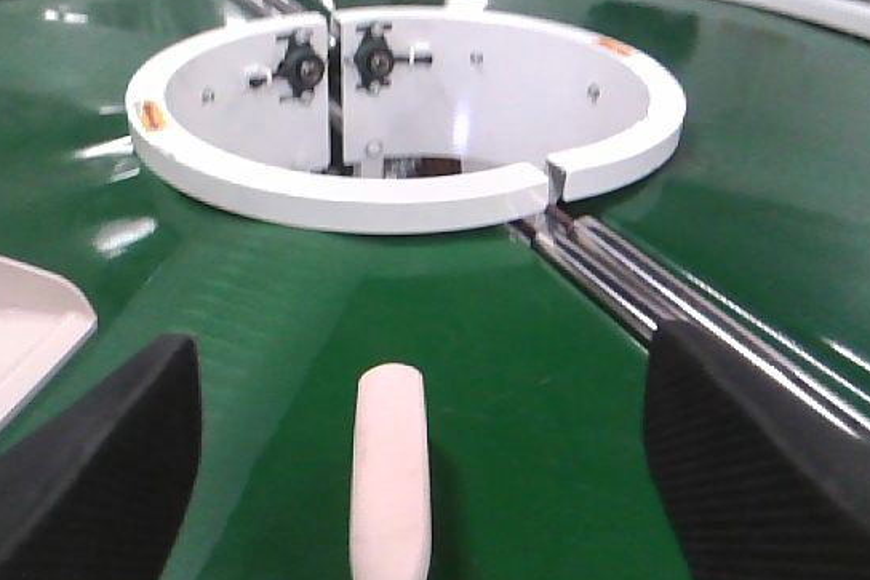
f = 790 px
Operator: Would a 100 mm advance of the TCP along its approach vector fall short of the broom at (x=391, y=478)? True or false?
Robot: True
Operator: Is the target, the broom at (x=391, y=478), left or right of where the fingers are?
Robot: Left
